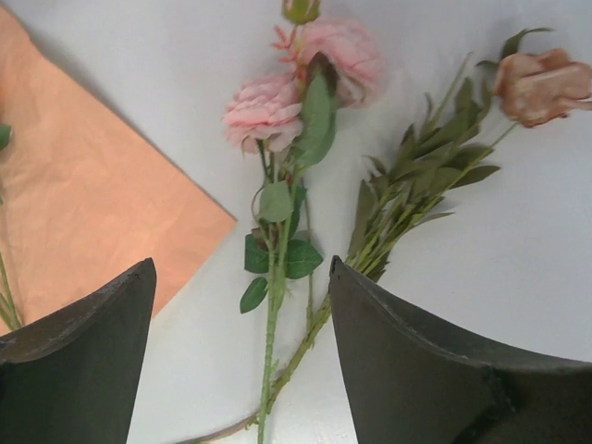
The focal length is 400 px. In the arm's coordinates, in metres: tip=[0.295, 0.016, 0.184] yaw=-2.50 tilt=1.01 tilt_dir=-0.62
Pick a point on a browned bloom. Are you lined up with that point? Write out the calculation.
Browned bloom: pixel (544, 85)
Where the gripper would land if it went straight down: (341, 253)
Offset right in the image ≈ 0.129 m
Offset up in the image ≈ 0.104 m
Image right, in the arm's axes = (cos(yaw), sin(yaw)) = (cos(-2.50), sin(-2.50)) = (-0.801, -0.598)
Image up, in the arm's axes = (-sin(yaw), cos(yaw)) = (0.598, -0.801)
Move = offset right × image right + offset up × image up = 0.129 × (-0.801, -0.598) + 0.104 × (0.598, -0.801) = (-0.041, -0.160) m
New position = tip + move = (0.295, 0.016) + (-0.041, -0.160) = (0.254, -0.144) m
Length of the move = √((-0.041)² + (-0.160)²) = 0.165 m
Lined up (within 0.02 m)? 0.165 ≥ 0.02, so no
